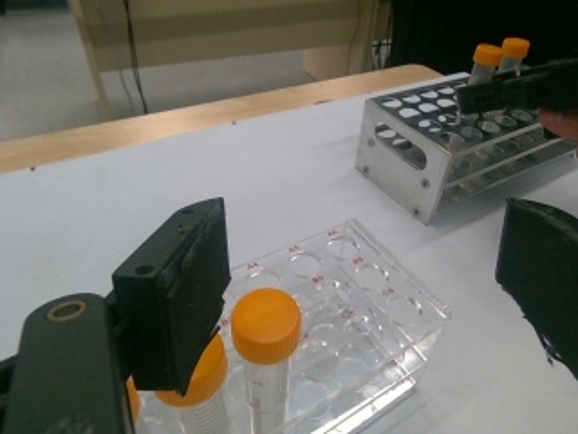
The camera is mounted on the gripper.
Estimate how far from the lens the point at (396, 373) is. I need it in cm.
Approximately 17.5 centimetres.
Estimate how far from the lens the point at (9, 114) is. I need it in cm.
Approximately 192.6 centimetres.
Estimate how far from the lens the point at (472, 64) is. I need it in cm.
Approximately 120.0 centimetres.
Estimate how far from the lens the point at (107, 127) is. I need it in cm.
Approximately 48.0 centimetres.
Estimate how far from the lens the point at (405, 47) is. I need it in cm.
Approximately 142.3 centimetres.
